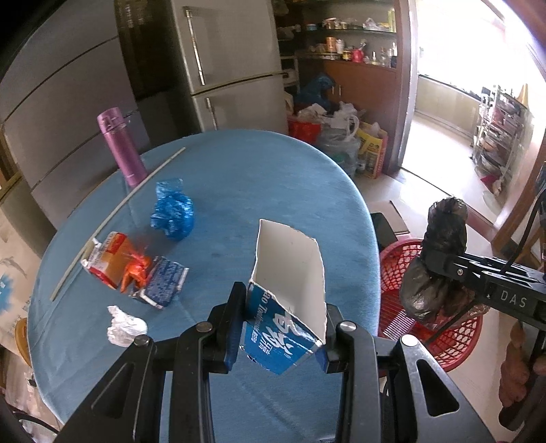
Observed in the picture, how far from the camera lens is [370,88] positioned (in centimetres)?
102.0

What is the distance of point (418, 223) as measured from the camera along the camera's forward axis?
103.2 centimetres

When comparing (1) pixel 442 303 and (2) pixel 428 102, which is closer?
(1) pixel 442 303

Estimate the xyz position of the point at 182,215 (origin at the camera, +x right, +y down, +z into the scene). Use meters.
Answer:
(-0.132, -0.027, 0.287)

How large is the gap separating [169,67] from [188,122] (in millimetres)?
365

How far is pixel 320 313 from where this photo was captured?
0.258 ft

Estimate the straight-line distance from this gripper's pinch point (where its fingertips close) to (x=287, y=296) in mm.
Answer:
47

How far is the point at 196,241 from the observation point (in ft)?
1.03

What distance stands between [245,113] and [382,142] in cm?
83.9

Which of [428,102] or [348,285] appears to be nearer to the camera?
[348,285]

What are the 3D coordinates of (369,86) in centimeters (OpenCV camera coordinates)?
(63.3, -96.5, 101.5)

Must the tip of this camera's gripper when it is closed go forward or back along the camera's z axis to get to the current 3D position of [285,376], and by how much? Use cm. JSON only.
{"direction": "forward", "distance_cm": 4.8}

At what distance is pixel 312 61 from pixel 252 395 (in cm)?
177.4

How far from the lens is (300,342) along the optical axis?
3.05 inches

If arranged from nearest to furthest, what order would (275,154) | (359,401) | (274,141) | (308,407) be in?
(359,401) → (308,407) → (275,154) → (274,141)

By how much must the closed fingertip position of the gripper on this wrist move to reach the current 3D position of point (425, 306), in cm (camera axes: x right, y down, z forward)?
(12.9, 2.7, 0.4)

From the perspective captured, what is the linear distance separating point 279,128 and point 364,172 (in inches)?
26.28

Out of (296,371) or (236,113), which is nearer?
(296,371)

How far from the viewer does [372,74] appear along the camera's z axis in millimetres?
940

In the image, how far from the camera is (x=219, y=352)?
0.218 ft

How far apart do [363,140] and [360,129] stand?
8.3cm

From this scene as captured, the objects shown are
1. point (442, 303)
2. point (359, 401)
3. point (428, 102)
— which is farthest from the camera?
point (428, 102)

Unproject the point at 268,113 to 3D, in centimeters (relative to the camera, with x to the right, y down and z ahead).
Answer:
(-2.3, -63.0, 97.6)

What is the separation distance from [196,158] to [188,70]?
0.49 metres

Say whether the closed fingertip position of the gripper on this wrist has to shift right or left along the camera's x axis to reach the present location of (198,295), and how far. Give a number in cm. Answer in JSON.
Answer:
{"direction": "left", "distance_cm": 9.6}

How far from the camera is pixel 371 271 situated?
0.25 metres

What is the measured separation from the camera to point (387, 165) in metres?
1.29
